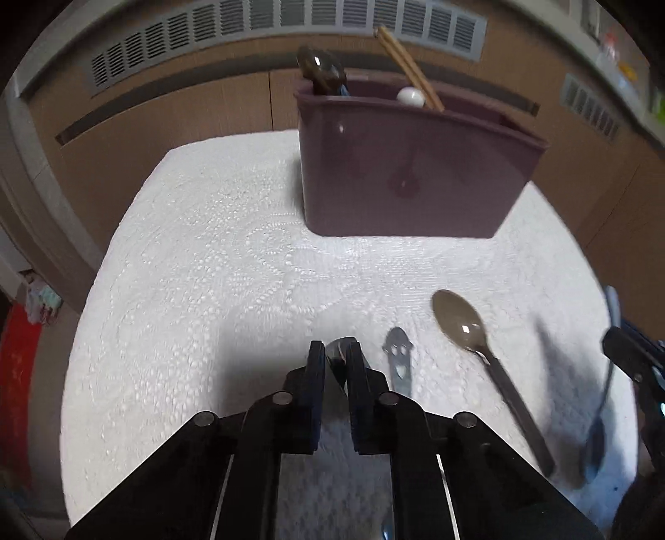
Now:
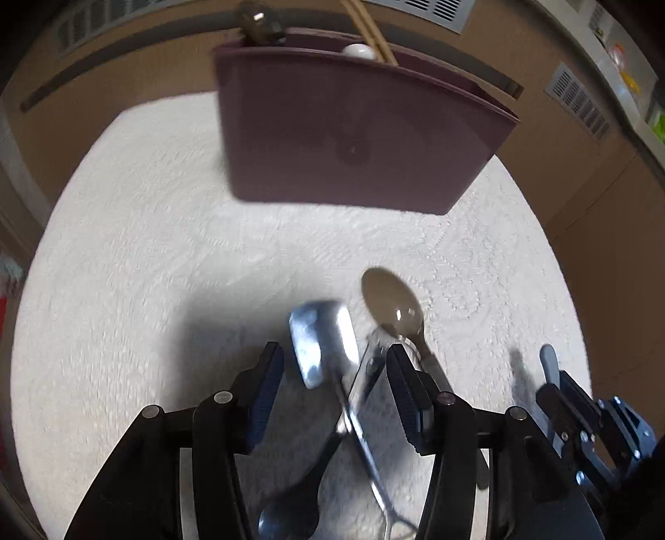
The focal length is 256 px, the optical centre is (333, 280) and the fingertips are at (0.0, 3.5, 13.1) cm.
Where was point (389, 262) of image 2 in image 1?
[454, 284]
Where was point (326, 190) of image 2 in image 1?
[392, 222]
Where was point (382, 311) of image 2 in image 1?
[452, 327]
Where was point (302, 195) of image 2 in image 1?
[371, 228]
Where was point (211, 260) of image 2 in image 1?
[301, 288]
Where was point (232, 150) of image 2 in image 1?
[309, 188]
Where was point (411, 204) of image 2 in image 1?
[464, 231]
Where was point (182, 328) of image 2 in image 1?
[277, 351]
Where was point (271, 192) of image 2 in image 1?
[345, 226]
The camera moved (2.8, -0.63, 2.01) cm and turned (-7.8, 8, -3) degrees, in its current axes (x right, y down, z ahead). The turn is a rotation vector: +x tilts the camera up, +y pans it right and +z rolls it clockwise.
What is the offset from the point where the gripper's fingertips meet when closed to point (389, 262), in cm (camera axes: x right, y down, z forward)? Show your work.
In image 1: (454, 284)
Lens distortion: too large to triangulate
Estimated depth ≈ 15.8 cm
Right of the camera = (x - centre x) * depth / focal length = (389 - 333) * 15.8 / 256 = 3.5 cm
Down from the camera = (y - centre y) * depth / focal length = (262 - 280) * 15.8 / 256 = -1.1 cm
Offset = (right, down, depth) - fingertips = (3.5, -1.1, 15.8) - (0.0, 3.5, 13.1) = (3.5, -4.6, 2.7) cm
Between the fingers? no
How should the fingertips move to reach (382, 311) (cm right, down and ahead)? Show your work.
In image 1: (452, 327)
Lens distortion: too large to triangulate
Estimated depth ≈ 14.0 cm
Right of the camera = (x - centre x) * depth / focal length = (382 - 333) * 14.0 / 256 = 2.7 cm
Down from the camera = (y - centre y) * depth / focal length = (311 - 280) * 14.0 / 256 = 1.7 cm
Offset = (right, down, depth) - fingertips = (2.7, 1.7, 14.0) - (0.0, 3.5, 13.1) = (2.7, -1.8, 0.9) cm
Between the fingers? maybe
